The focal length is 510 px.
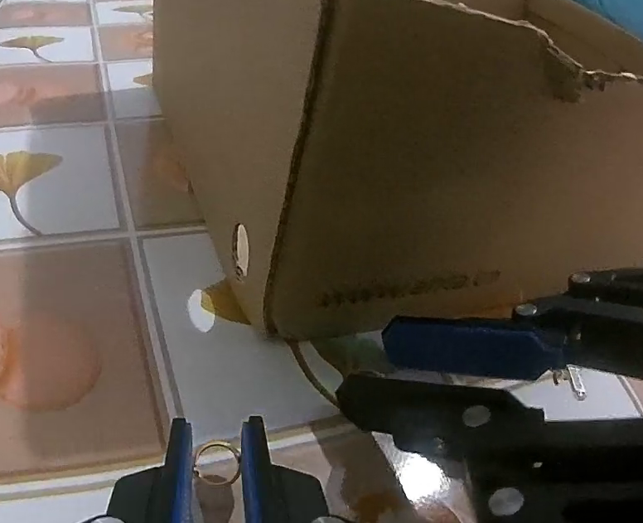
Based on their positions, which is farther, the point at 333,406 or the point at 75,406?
the point at 333,406

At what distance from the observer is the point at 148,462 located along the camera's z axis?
0.417ft

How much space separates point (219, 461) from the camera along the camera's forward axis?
5.25 inches

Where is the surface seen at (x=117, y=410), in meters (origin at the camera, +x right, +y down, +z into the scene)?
(-0.059, 0.044, 0.136)

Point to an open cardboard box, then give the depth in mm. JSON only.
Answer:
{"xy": [422, 155], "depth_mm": 130}

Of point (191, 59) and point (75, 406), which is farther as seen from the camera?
point (191, 59)

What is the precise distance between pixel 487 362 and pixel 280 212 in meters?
0.077

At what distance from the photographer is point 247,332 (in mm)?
170

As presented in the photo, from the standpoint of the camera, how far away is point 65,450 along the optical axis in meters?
0.122

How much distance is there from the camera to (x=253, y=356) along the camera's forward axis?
163 mm

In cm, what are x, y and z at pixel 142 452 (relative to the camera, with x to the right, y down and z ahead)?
(-4.9, 5.3, 12.8)

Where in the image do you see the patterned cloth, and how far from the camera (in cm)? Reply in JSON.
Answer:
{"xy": [16, 362], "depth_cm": 13.7}

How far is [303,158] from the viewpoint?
119 millimetres

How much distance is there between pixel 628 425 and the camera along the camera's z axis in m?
0.091

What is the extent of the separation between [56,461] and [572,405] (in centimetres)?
18.7

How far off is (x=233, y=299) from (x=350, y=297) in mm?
44

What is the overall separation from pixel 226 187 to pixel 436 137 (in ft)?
0.255

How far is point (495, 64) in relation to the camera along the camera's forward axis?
116mm

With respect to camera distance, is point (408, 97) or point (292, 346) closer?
point (408, 97)

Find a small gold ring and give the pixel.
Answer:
[218, 445]
